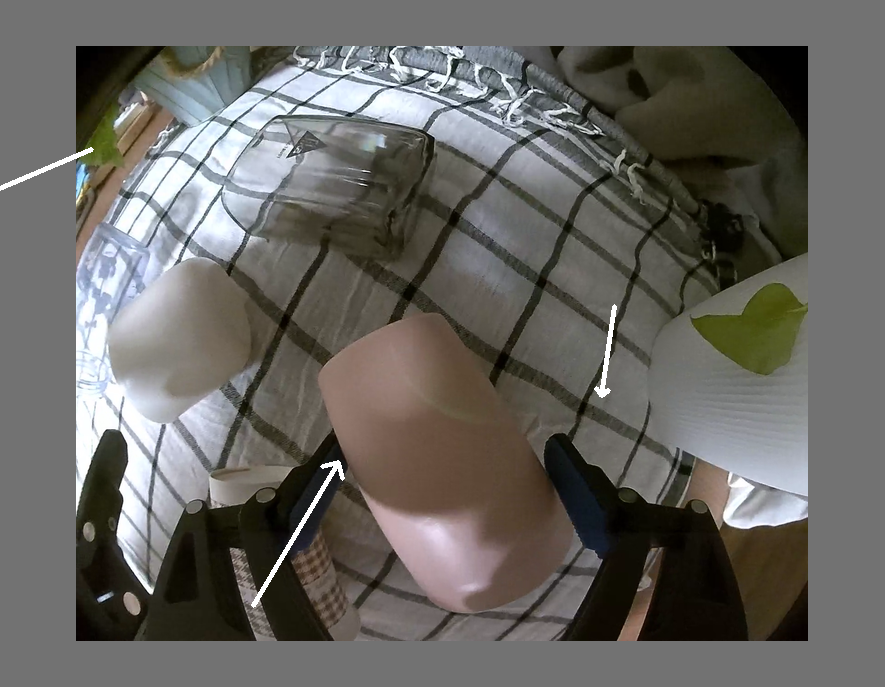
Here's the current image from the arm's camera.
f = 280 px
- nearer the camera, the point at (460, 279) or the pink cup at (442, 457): pink cup at (442, 457)
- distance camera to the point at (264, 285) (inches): 5
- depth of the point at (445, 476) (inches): 3
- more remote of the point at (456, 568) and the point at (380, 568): point at (380, 568)
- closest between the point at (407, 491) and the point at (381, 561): point at (407, 491)
